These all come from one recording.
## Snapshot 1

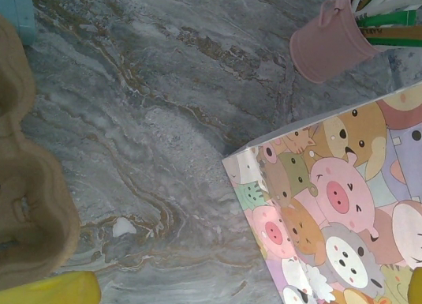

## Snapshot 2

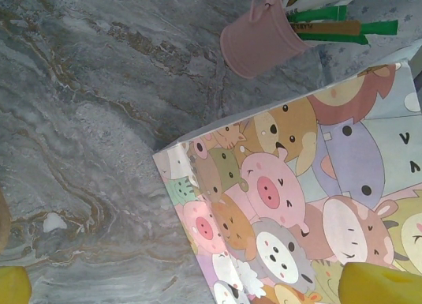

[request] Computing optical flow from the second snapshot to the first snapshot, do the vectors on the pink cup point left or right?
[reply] right
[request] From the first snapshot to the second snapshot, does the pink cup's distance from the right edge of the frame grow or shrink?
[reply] grow
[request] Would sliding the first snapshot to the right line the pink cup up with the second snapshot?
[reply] no
